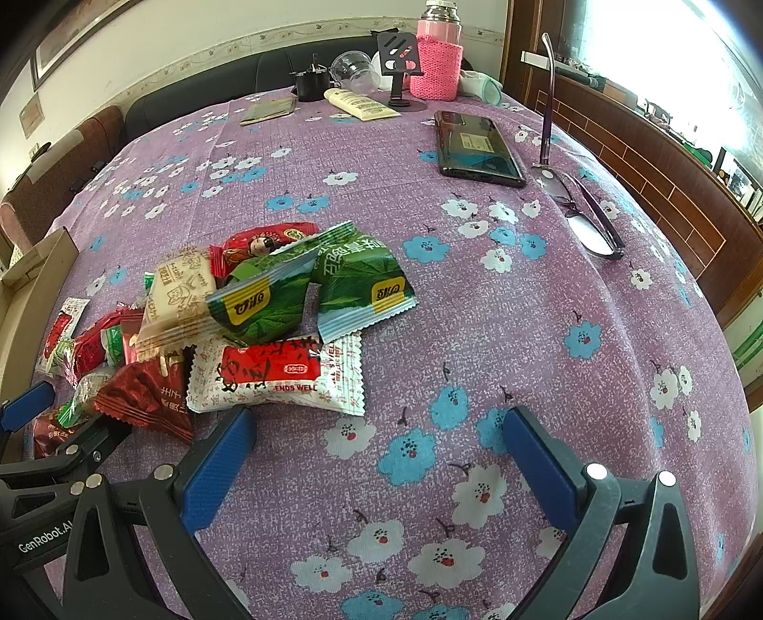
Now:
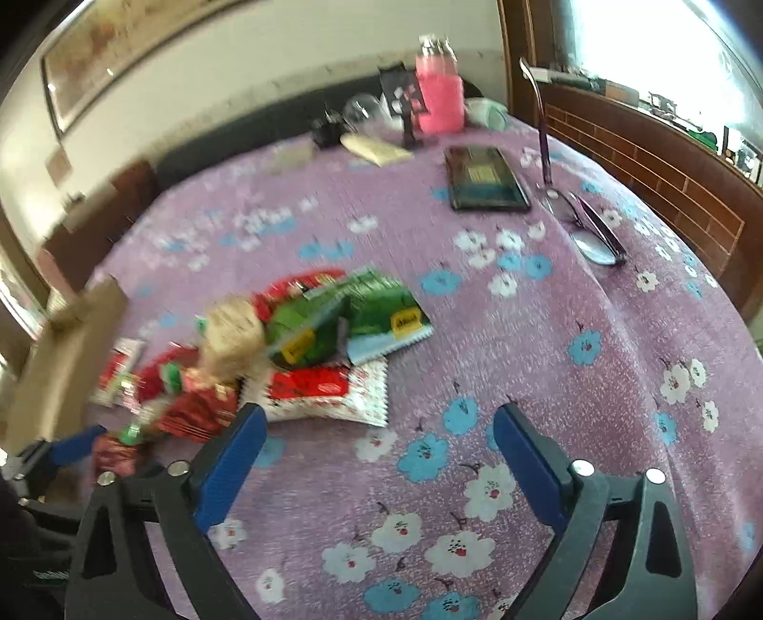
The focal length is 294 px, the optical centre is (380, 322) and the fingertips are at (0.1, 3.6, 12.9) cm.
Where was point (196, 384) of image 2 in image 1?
[138, 355]
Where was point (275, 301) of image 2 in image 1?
[234, 255]
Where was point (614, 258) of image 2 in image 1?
[610, 250]
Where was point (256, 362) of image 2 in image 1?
[206, 329]
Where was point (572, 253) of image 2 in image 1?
[569, 237]
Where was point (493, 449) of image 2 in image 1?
[484, 447]
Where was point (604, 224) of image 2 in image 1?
[603, 213]
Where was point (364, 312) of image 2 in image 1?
[339, 279]
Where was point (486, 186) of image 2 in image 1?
[479, 155]
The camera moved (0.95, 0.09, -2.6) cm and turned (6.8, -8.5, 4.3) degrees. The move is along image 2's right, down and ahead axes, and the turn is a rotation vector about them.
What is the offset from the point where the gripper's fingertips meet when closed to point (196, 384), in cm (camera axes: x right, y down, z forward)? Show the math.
In image 1: (138, 355)
Lens distortion: significant, but it mostly cancels in the depth
With the camera's turn undone = (138, 355) rotated by (-6.8, 8.5, -4.3) degrees = (203, 401)
Parallax in y = 401 - 384 = 17 px
Pixels from centre = 401 - 322 = 79 px
Depth = (focal length * move down - pixels from centre * move ahead) / parallax = (294 * 0.09 - 79 * (-2.6)) / 17 = (26.46 - (-205.4)) / 17 = 231.86 / 17 = 13.6 cm
Right of the camera: about -10.1 cm
Down from the camera: about 3.4 cm
Offset = (right, down, depth) - fingertips = (-10.1, 3.4, 13.6) - (0.1, 3.6, 12.9) = (-10.2, -0.2, 0.7) cm
Between the fingers? no
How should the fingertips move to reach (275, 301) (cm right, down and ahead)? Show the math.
In image 1: (234, 255)
Lens distortion: too large to triangulate
Estimated depth: about 18.2 cm
Right of the camera: about -6.8 cm
Down from the camera: about -1.4 cm
Offset = (right, down, depth) - fingertips = (-6.8, -1.4, 18.2) - (0.1, 3.6, 12.9) = (-6.9, -5.0, 5.3) cm
Between the fingers? no
